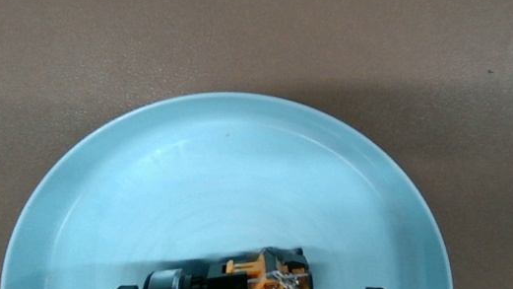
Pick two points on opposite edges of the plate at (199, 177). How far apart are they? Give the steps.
Real size ≈ 17.1 cm
Edge pixels: (9, 244), (443, 244)
Size in the image = 443 − 9 = 434 px
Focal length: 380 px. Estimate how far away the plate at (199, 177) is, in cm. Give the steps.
Depth = focal length × real size ÷ size in the image = 380 × 17.1 ÷ 434 = 15.0 cm
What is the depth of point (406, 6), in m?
0.160
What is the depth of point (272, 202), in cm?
16.3
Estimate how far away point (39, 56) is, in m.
0.158
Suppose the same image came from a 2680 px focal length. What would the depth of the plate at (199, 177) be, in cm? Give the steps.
Depth = focal length × real size ÷ size in the image = 2680 × 17.1 ÷ 434 = 105.6 cm
